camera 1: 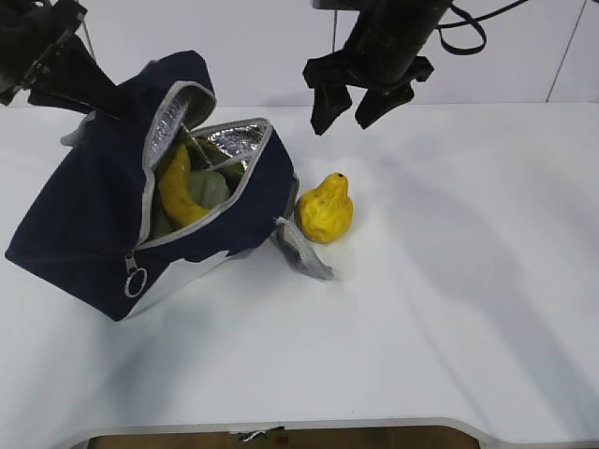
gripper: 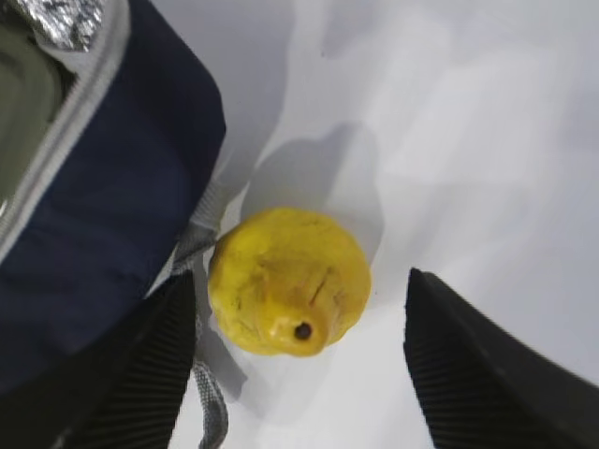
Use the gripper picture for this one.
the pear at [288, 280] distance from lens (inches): 8
